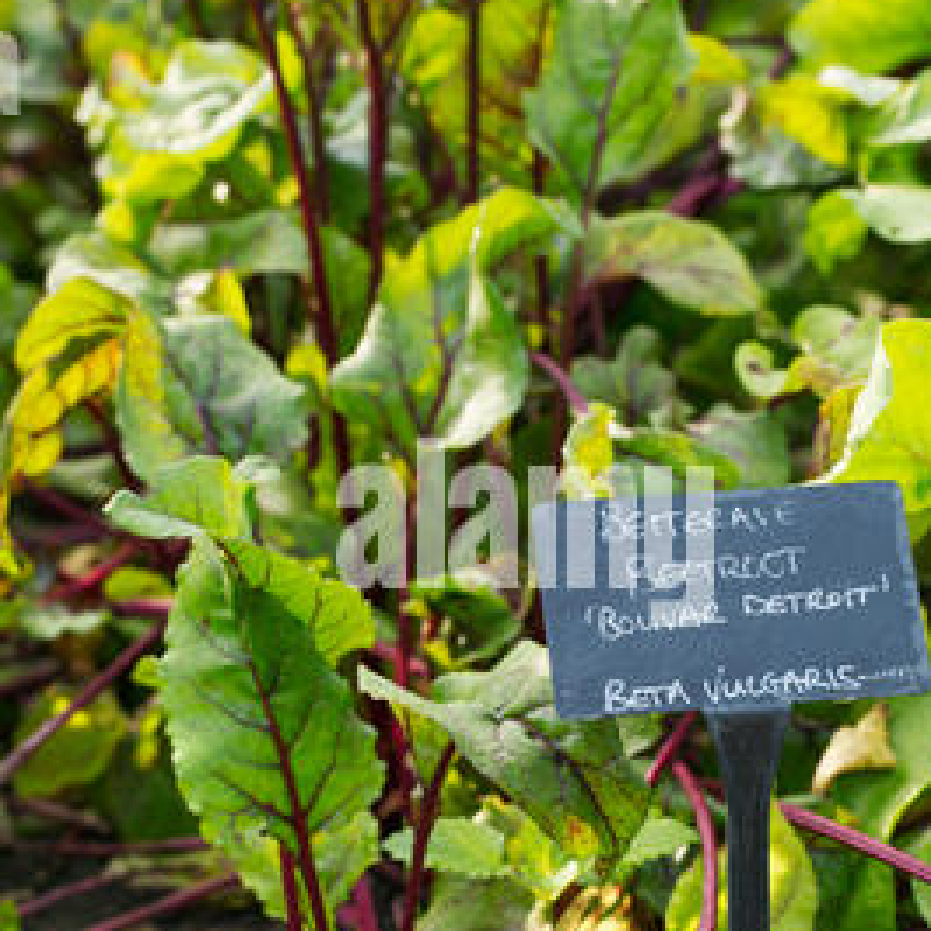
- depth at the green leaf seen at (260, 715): 0.705 m.
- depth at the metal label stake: 0.664 m.
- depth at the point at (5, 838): 1.009 m.
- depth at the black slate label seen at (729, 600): 0.651 m.
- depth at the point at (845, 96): 0.916 m.
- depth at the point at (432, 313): 0.825 m.
